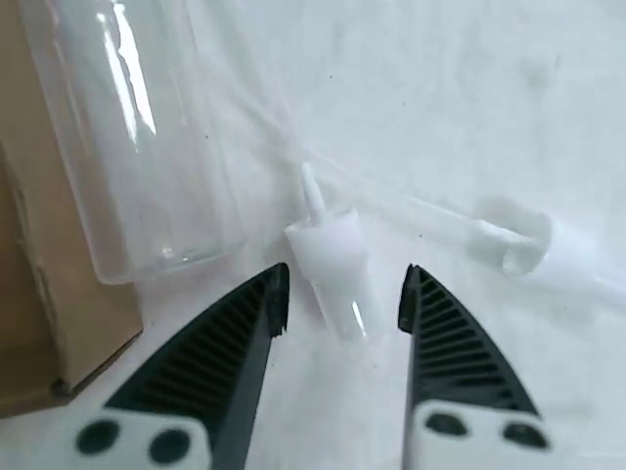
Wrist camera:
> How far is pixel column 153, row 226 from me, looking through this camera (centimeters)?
15.2cm.
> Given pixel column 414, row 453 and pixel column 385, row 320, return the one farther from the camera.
Pixel column 385, row 320.
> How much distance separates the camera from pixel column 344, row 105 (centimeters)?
15.0cm.
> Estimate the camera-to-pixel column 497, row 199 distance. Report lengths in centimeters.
15.3cm.
